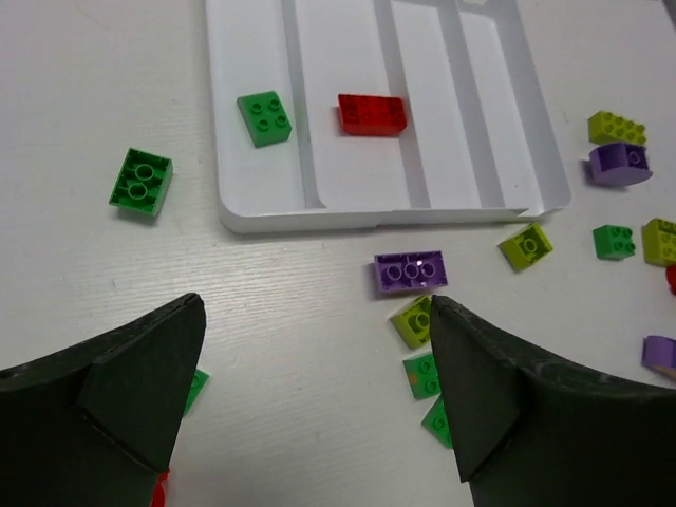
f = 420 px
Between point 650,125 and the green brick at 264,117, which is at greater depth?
point 650,125

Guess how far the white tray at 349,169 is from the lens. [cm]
38.1cm

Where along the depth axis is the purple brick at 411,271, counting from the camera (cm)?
35.9cm

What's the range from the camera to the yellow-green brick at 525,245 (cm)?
39.5cm

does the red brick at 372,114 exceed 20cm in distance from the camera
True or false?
true

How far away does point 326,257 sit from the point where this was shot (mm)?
357mm

